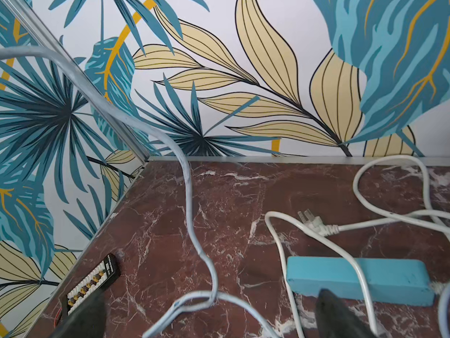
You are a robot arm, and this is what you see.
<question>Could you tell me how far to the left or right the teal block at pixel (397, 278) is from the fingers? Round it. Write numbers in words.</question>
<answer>Right: twenty-two centimetres</answer>
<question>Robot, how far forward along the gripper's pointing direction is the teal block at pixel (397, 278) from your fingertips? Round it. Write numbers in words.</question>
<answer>Fourteen centimetres</answer>
